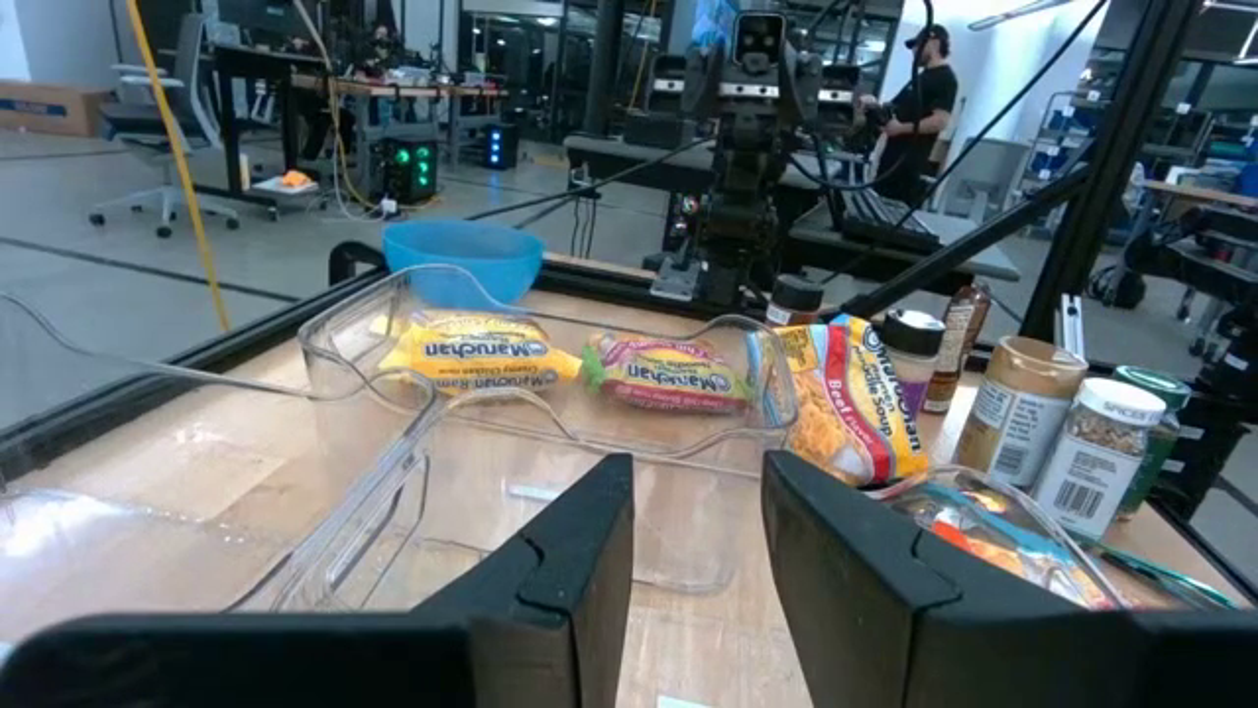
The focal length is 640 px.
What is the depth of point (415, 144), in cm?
453.5
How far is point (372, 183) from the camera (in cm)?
433.8
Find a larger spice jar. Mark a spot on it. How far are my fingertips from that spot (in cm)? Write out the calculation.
Where the fingertips would meet: pixel (693, 472), depth ≈ 11.0 cm
Larger spice jar: pixel (1115, 412), depth ≈ 39.0 cm
Forward = object depth - fingertip depth = 39.0 - 11.0 = 28.0 cm
Right of the fingertips ≈ 28.8 cm
Down from the fingertips ≈ 1.2 cm
Straight-line distance = √(forward² + right² + down²) = √(28.0² + 28.8² + 1.2²) = 40.2 cm
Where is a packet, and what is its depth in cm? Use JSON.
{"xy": [854, 433], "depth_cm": 41.6}
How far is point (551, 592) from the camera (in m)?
0.061
